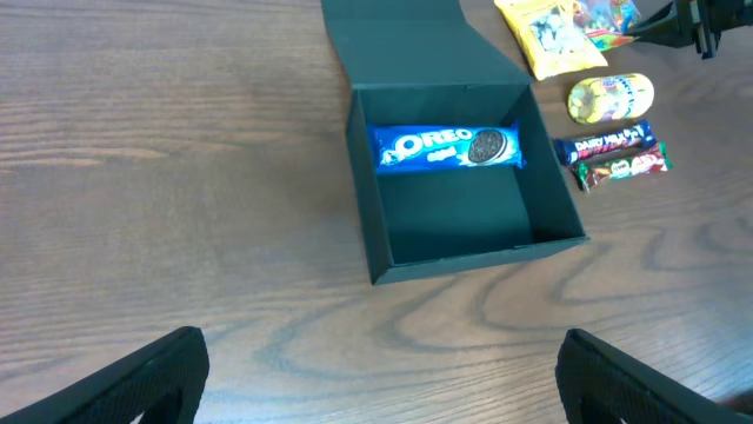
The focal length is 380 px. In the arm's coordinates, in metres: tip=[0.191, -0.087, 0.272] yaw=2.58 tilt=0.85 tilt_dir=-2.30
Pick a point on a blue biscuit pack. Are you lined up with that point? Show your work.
Blue biscuit pack: pixel (417, 147)
Where the gripper would land, going straight down: (319, 359)
Gap right in the picture ≈ 0.086 m
Gap up in the picture ≈ 0.210 m
Picture right, in the arm's axes = (cos(yaw), sin(yaw)) = (cos(2.58), sin(2.58)) = (-0.846, 0.533)
Picture up, in the arm's axes = (-sin(yaw), cos(yaw)) = (-0.533, -0.846)
Move = gap right × picture right + gap up × picture up = 0.086 × (-0.846, 0.533) + 0.210 × (-0.533, -0.846) = (-0.185, -0.132) m
Target = tip + move = (0.191, -0.087) + (-0.185, -0.132) = (0.006, -0.219) m
Distance to move = √((-0.185)² + (-0.132)²) = 0.227 m
Lined up (within 0.02 m)? 0.227 ≥ 0.02, so no
